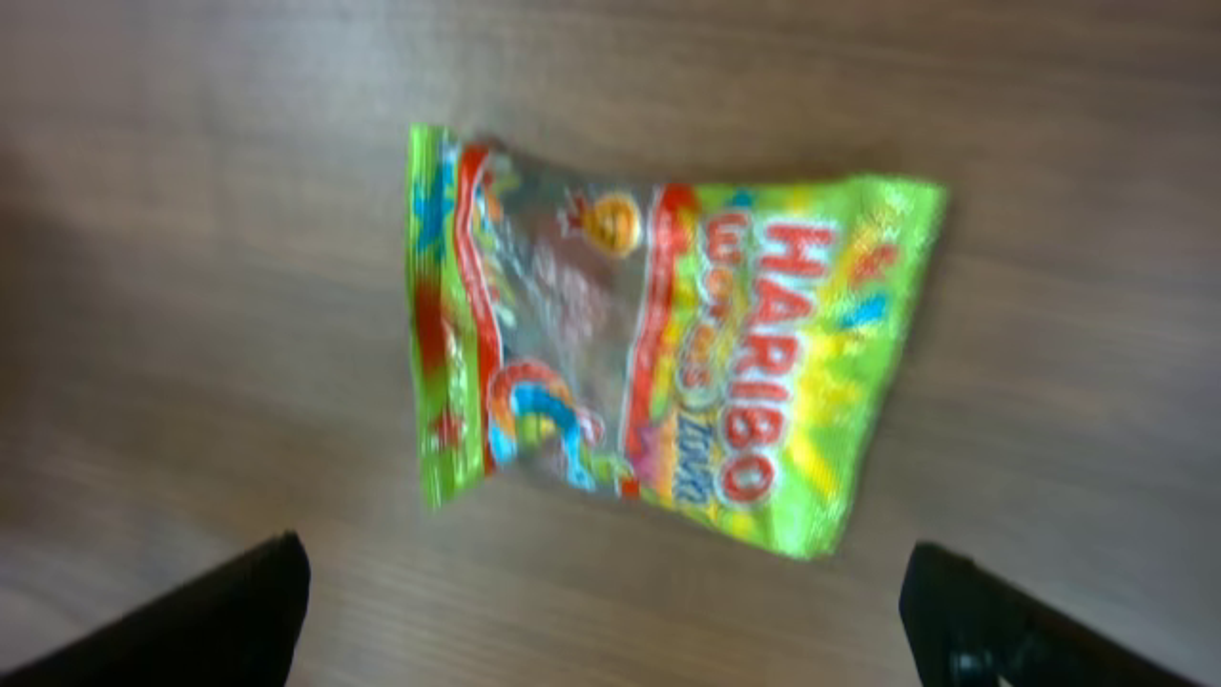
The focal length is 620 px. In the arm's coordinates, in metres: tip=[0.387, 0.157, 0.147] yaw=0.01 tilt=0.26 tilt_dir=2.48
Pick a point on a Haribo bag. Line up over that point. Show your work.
Haribo bag: pixel (659, 323)
Where the gripper would land: (687, 328)
Offset right in the picture ≈ -0.011 m
Offset up in the picture ≈ 0.002 m
Picture right, in the arm's axes = (cos(yaw), sin(yaw)) = (cos(0.01), sin(0.01)) = (1.000, 0.010)
Picture up, in the arm's axes = (-sin(yaw), cos(yaw)) = (-0.010, 1.000)
Move = offset right × picture right + offset up × picture up = -0.011 × (1.000, 0.010) + 0.002 × (-0.010, 1.000) = (-0.011, 0.002) m
Goal = tip + move = (0.387, 0.157) + (-0.011, 0.002) = (0.376, 0.159) m
Distance to move = √((-0.011)² + 0.002²) = 0.011 m
Already lined up (within 0.02 m)? 0.011 < 0.02, so yes
